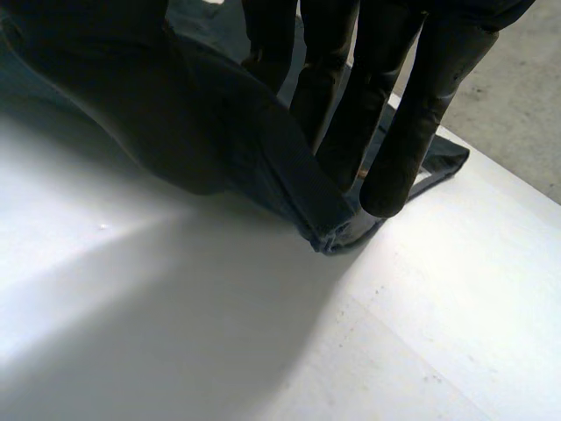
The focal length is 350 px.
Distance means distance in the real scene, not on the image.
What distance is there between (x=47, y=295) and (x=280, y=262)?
0.10m

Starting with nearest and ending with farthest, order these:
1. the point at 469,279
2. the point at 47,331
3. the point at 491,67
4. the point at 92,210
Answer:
the point at 47,331
the point at 92,210
the point at 469,279
the point at 491,67

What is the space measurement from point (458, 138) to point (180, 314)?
620 mm

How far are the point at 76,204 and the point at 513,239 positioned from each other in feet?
1.20

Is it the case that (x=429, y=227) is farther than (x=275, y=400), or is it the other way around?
(x=429, y=227)

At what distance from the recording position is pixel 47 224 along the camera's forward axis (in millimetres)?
137

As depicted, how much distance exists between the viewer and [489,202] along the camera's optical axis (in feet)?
1.27

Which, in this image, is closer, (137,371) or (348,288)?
(137,371)

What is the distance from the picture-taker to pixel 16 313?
0.362ft

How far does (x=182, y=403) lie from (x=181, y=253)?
61 millimetres

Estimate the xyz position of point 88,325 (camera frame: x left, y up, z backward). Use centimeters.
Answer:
(6.4, -4.0, -11.6)

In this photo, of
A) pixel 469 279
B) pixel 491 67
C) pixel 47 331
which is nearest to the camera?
pixel 47 331

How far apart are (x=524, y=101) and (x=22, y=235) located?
0.67 meters

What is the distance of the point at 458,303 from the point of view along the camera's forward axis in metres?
0.21

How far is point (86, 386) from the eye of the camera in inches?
4.07

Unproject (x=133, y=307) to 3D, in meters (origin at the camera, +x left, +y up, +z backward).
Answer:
(0.053, -0.037, -0.126)

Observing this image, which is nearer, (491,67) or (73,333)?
(73,333)

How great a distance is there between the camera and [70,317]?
11.6cm

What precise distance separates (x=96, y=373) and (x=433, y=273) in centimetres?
19.8

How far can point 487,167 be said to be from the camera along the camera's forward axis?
1.744ft

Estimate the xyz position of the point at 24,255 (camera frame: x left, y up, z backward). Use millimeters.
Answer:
(92, -18, -125)

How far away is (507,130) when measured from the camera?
1.881ft

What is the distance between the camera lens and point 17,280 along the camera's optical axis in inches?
4.62
